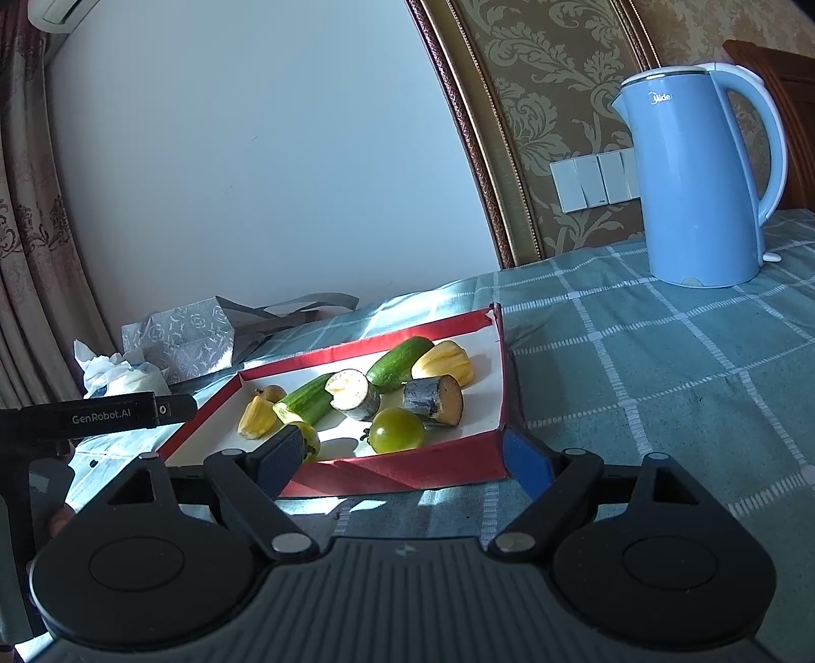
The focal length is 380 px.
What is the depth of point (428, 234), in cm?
72.1
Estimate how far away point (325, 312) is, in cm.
75.7
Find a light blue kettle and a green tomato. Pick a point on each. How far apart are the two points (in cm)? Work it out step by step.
Light blue kettle: at (698, 179), depth ~ 26.8 cm
Green tomato: at (398, 430), depth ~ 23.1 cm
Gap across the image ~ 36.5 cm
Depth gap = 26.8 - 23.1 = 3.7 cm
Distance = sqrt(gap across the image**2 + depth gap**2) = sqrt(36.5**2 + 3.7**2) = 36.7 cm
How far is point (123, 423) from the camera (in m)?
0.156
